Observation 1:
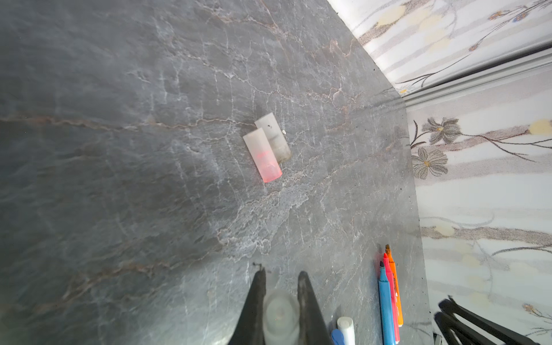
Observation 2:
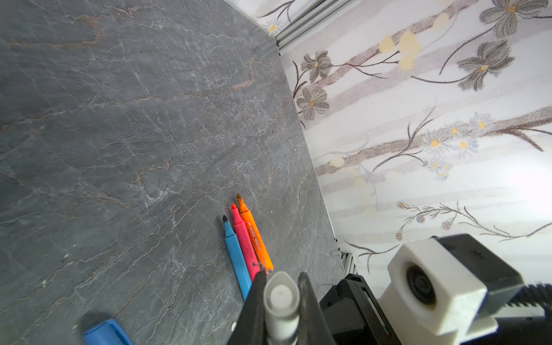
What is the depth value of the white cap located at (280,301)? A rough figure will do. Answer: 67 mm.
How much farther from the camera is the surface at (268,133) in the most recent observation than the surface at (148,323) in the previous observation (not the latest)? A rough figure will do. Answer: 318 mm.
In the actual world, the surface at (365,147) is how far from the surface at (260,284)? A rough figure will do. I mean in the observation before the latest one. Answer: 287 mm.
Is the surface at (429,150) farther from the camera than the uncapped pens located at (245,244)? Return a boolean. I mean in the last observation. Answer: True
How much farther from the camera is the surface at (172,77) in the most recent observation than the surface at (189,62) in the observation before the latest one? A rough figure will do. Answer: 121 mm.
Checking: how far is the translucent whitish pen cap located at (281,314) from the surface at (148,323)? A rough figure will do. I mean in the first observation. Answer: 66 mm.
